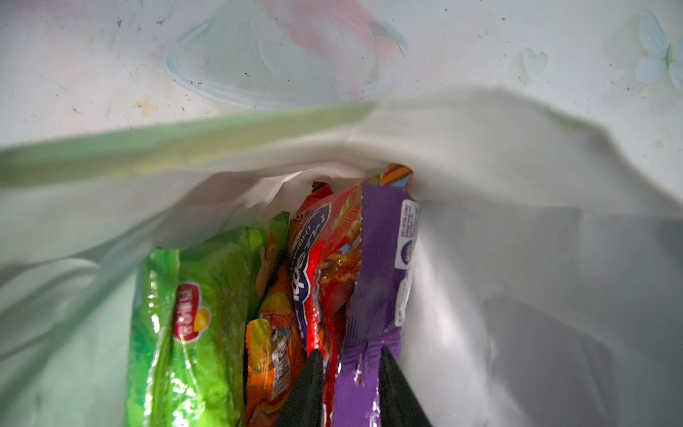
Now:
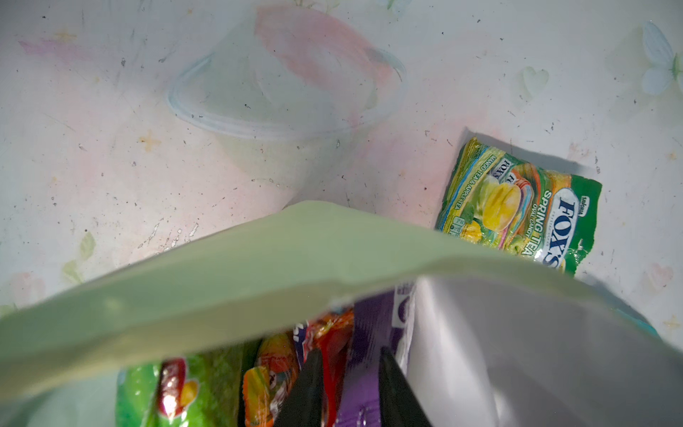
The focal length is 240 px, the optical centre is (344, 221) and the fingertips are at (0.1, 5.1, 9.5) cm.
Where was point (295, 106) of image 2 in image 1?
[296, 77]
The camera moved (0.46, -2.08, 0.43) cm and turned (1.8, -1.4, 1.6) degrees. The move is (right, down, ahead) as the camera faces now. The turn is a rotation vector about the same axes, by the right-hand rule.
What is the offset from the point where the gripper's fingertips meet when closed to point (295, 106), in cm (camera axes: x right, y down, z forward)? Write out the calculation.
Same point in image 1: (296, 77)
Lens distortion: small, but non-square pixels can throw off triangulation
Depth by eye ≈ 28.7 cm
Right of the camera ≈ -5.9 cm
Down from the camera ≈ -12.9 cm
From the fingertips = (right, down, depth) − fingertips = (-5.9, -12.9, 28.7) − (0.1, 5.1, 9.5) = (-6.0, -18.0, 19.2) cm
Between the fingers? no
